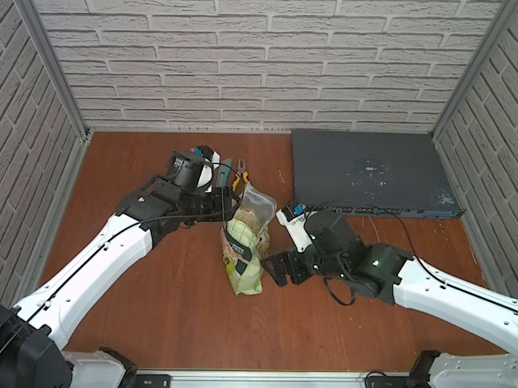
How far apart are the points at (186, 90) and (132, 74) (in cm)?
16.7
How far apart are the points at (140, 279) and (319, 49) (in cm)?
77.9
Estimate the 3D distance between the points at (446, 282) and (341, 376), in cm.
42.2
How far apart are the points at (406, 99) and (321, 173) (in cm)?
38.5
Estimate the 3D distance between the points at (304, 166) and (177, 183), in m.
0.583
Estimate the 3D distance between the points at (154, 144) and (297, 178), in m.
0.497
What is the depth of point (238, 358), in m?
0.811
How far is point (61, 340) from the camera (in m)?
0.429
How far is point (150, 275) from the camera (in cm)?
92.0
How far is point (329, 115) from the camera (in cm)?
122.7
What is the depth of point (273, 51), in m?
1.045
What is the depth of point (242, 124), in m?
1.256
